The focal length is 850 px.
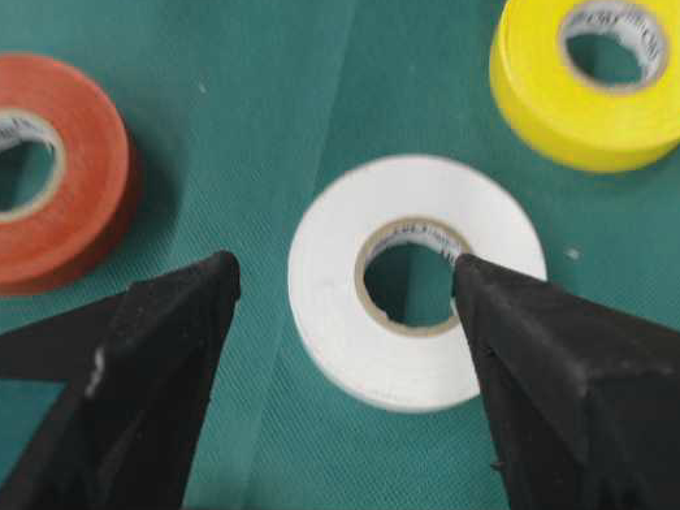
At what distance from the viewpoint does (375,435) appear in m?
0.250

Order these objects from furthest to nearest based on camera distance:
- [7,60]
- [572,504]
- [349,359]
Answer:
[7,60]
[349,359]
[572,504]

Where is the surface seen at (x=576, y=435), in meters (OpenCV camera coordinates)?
(0.028, 0.022, 0.101)

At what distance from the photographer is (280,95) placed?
282 millimetres

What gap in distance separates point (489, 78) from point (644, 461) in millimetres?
221

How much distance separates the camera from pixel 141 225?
0.268 metres

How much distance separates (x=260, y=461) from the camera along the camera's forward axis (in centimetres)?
24.8

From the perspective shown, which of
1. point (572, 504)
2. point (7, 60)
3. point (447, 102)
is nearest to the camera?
point (572, 504)

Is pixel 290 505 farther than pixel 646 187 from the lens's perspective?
No

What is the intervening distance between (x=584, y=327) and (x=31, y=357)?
0.067 meters

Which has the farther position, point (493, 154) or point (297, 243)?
point (493, 154)

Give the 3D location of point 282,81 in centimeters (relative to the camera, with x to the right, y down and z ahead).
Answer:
(-1.9, -5.8, 28.4)

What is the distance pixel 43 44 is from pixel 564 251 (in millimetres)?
186

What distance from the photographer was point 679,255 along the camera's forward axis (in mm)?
268

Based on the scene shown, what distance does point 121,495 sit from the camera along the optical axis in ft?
0.381

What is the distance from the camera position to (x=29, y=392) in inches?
3.39

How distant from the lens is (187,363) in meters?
0.134

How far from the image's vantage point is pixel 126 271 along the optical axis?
0.864 ft

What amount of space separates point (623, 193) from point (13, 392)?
22.8cm

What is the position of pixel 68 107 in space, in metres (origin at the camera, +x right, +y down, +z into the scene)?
(-0.082, -0.045, 0.258)

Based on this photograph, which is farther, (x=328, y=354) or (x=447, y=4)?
(x=447, y=4)
